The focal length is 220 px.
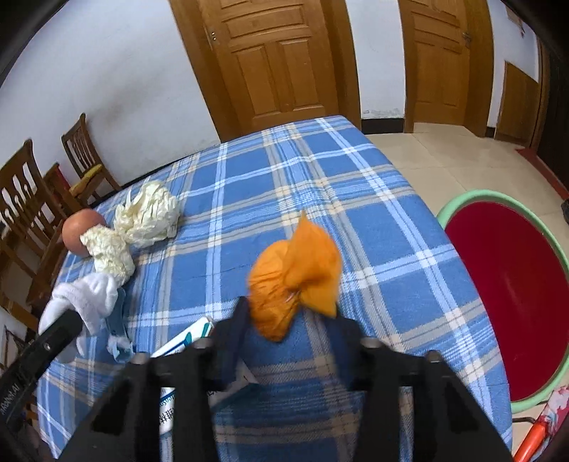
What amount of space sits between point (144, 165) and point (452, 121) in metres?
2.700

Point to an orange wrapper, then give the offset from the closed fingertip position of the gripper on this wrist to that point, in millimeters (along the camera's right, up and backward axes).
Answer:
(295, 273), offset (4, 23, 22)

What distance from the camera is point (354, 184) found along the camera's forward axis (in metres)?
0.186

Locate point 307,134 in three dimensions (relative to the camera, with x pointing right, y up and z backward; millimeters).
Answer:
(30, 151, -265)

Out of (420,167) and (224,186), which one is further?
(420,167)

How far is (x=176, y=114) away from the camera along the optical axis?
113.0cm

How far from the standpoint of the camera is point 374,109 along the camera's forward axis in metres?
1.183

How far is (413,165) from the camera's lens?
1052mm

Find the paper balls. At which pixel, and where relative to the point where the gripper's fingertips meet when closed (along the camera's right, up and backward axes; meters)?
[142,220], offset (-0.130, 0.061, -0.036)

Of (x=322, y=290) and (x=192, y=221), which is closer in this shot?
(x=322, y=290)

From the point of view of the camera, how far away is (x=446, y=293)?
11.1 centimetres

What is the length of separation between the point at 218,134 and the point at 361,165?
4.626 feet

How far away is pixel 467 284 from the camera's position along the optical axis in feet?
0.356

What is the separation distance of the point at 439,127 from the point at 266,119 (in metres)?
1.477

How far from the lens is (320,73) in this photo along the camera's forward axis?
3.785 ft

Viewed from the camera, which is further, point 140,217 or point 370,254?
point 140,217

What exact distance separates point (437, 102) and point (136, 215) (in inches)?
83.91

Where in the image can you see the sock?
(89,295)

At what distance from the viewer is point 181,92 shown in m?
1.012

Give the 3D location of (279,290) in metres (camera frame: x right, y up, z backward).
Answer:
(-0.003, -0.023, -0.115)
